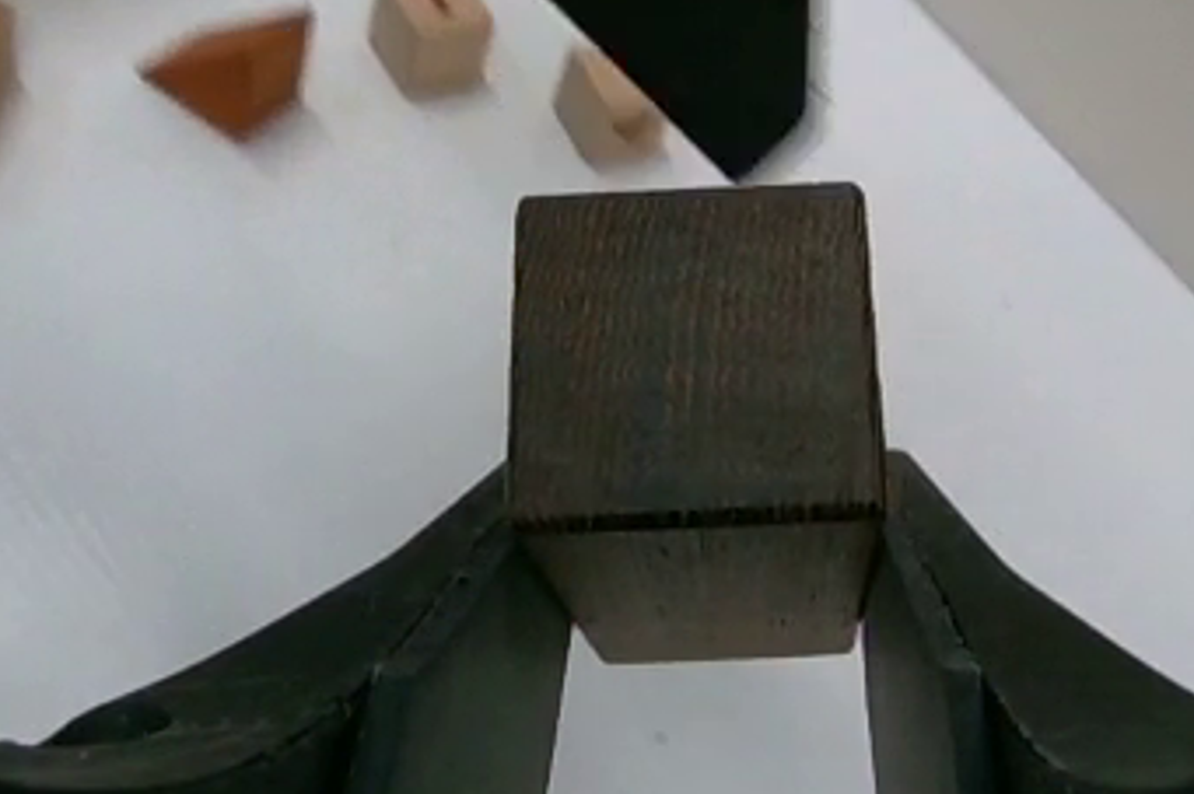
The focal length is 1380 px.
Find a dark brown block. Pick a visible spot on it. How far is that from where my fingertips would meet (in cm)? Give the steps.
Where the fingertips would meet: pixel (715, 478), depth ≈ 14.9 cm
Dark brown block: pixel (695, 459), depth ≈ 11.0 cm
Ahead = object depth - fingertip depth = 11.0 - 14.9 = -3.9 cm
Right of the fingertips ≈ 0.0 cm
Down from the fingertips ≈ -0.6 cm
Straight-line distance = √(ahead² + right² + down²) = √((-3.9)² + 0.0² + (-0.6)²) = 3.9 cm
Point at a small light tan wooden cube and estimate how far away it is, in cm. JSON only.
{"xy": [432, 15], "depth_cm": 45.5}
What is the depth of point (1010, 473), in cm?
46.5
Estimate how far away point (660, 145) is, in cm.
49.6
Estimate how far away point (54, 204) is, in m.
0.394
